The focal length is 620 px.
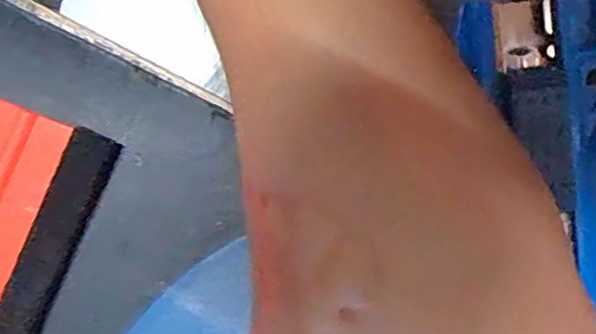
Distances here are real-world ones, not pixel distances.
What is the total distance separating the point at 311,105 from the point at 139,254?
12.4cm

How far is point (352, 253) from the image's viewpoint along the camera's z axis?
9.9cm

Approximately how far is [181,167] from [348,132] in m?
0.117

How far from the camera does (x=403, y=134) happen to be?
102 millimetres

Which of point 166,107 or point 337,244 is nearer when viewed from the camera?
point 337,244

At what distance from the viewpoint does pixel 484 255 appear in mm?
97

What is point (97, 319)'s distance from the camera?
0.695ft

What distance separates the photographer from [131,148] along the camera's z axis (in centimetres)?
21.1

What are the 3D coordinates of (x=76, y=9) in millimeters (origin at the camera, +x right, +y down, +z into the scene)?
(-188, -138, 562)

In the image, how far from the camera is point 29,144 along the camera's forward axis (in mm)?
210

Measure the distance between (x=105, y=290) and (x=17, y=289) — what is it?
0.085ft

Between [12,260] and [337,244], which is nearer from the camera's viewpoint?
[337,244]

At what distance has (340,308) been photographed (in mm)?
101

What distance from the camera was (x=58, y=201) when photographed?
0.210 m

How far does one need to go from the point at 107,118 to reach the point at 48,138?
18mm

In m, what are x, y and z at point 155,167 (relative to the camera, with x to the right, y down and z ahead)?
(-0.045, -0.001, 0.211)

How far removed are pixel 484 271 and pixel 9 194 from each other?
16.5 cm

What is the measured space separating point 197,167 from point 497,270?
0.429 ft

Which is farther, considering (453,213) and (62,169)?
(62,169)

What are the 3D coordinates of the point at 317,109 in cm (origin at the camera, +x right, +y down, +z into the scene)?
(0.4, -1.0, 10.5)

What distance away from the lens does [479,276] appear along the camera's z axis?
97 millimetres
